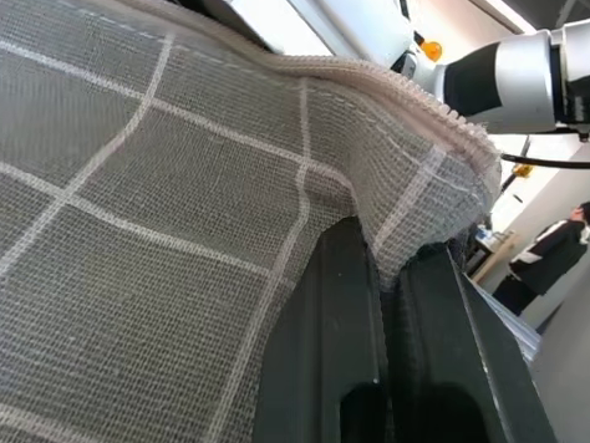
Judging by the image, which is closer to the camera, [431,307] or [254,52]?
[431,307]

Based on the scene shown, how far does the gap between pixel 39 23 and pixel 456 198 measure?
10.8 cm

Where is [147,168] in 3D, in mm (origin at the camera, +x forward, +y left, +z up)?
(109, 32, 12)

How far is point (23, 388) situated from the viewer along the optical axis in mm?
82

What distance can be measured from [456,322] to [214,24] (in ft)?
0.288

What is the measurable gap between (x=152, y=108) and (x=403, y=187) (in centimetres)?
6.7

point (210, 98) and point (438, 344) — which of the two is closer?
point (438, 344)

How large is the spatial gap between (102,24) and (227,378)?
0.293 feet

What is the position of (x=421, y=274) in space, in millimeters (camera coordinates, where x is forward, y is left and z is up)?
(70, -18, -8)

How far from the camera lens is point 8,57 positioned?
11.6 centimetres

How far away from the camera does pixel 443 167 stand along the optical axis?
0.244 feet

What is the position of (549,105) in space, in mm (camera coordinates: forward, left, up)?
(296, -161, 73)

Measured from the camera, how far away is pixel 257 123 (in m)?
0.110

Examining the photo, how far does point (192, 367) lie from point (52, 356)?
23 millimetres

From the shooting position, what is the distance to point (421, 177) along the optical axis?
7.4 cm

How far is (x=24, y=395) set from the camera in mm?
82

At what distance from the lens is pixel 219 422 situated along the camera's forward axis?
8.0 cm

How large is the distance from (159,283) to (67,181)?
3.2 centimetres

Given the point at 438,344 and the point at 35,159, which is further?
the point at 35,159

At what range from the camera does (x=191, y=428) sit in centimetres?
8.0

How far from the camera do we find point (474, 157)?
7.4 cm
